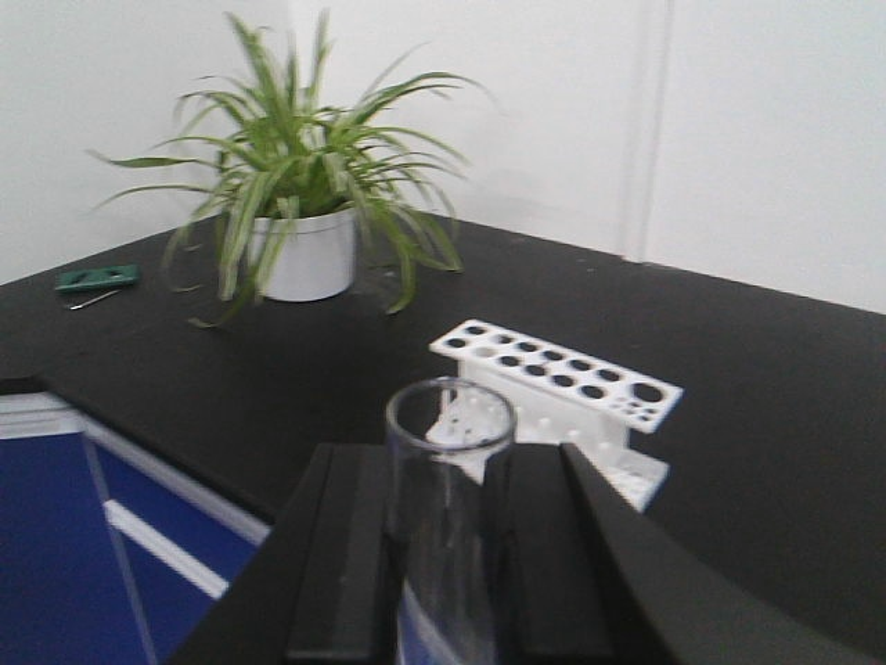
### What width must the gripper clear to close on the white pot? Use mm.
114 millimetres

### The white pot and the white holed tube rack: which of them is farther from the lens?
The white pot

### need distance the white pot near (314, 262) to the potted plant near (302, 165)
Use mm.
134 millimetres

